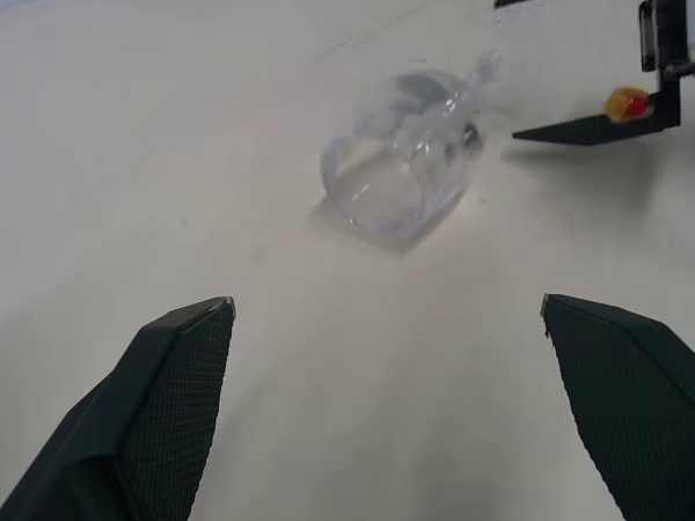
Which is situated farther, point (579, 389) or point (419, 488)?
point (419, 488)

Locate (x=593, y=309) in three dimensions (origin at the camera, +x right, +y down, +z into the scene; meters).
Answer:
(0.048, 0.010, 0.087)

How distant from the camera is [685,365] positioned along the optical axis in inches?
2.58

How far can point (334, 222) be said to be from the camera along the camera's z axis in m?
0.263

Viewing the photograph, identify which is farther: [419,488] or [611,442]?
[419,488]

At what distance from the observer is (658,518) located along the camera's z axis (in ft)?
0.212

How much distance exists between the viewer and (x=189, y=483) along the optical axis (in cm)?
7.4

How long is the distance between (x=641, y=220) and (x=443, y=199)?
0.115m

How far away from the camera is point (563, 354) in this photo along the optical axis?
94 mm

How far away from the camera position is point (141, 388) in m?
0.063

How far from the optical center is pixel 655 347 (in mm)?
69

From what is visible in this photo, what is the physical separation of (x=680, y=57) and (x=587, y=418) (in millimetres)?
214

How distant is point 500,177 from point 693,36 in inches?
4.53

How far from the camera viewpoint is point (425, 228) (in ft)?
0.854

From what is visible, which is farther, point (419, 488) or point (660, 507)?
point (419, 488)

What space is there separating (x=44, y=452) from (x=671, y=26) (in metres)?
0.282

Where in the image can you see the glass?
(397, 175)

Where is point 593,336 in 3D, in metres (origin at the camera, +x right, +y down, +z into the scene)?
(0.045, 0.014, 0.083)
